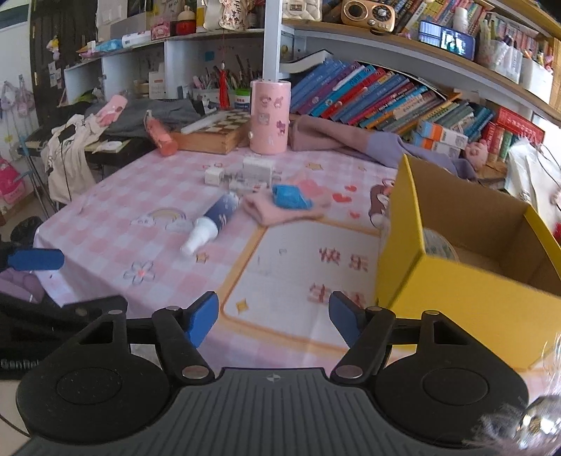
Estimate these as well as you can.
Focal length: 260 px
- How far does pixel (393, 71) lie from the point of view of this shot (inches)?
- 21.8 inches.
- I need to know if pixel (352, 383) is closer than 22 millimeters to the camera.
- Nope.
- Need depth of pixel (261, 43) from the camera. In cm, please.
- 78.3 centimeters.
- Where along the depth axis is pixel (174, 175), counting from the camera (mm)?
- 463 millimeters.
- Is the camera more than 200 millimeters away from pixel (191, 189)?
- Yep.
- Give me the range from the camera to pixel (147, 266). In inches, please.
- 11.1 inches.
